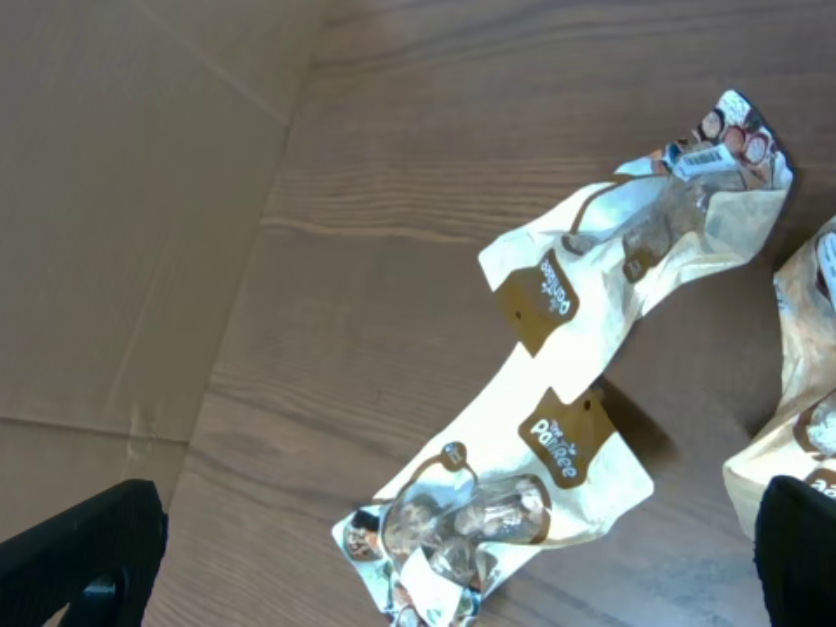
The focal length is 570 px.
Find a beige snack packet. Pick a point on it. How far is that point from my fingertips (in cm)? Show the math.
Where the fingertips would meet: pixel (425, 514), depth ≈ 9.5 cm
Beige snack packet: pixel (657, 227), depth ≈ 38.1 cm
Ahead = object depth - fingertip depth = 38.1 - 9.5 = 28.6 cm
Right of the fingertips ≈ 15.4 cm
Down from the fingertips ≈ -9.3 cm
Straight-line distance = √(ahead² + right² + down²) = √(28.6² + 15.4² + (-9.3)²) = 33.8 cm
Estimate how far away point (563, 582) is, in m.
0.383
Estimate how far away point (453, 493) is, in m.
0.437
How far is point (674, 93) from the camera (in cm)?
44.3
